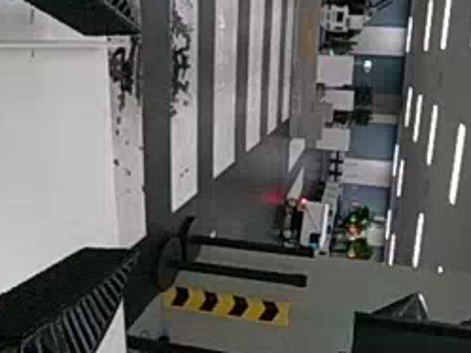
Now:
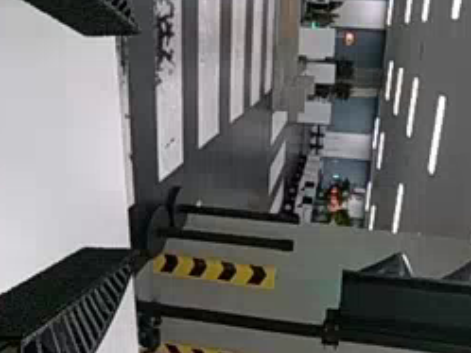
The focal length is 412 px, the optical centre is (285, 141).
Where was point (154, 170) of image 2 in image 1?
[167, 200]
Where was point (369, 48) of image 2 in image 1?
[388, 74]
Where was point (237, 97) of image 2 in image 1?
[253, 126]
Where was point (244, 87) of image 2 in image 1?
[261, 116]
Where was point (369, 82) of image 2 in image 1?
[389, 108]
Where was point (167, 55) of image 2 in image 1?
[182, 87]
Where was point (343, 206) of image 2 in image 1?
[362, 235]
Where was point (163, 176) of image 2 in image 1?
[177, 206]
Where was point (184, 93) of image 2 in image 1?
[199, 123]
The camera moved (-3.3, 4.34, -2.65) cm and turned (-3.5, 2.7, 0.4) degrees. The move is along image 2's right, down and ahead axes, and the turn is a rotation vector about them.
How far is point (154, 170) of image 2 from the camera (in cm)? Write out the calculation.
Same point in image 1: (167, 200)
Lens distortion: small
Corrected for the turn = (167, 200) rotated by (3.5, -2.7, -0.4) degrees = (147, 176)
Shift in x = 147 - 154 = -7 px, too small to triangulate
Estimated depth: about 253.6 cm
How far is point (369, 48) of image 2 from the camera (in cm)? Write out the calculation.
Same point in image 1: (388, 74)
Lens distortion: small
Corrected for the turn = (388, 74) rotated by (3.5, -2.7, -0.4) degrees = (368, 48)
Shift in x = 368 - 369 = -1 px, too small to triangulate
Estimated depth: about 1341.2 cm
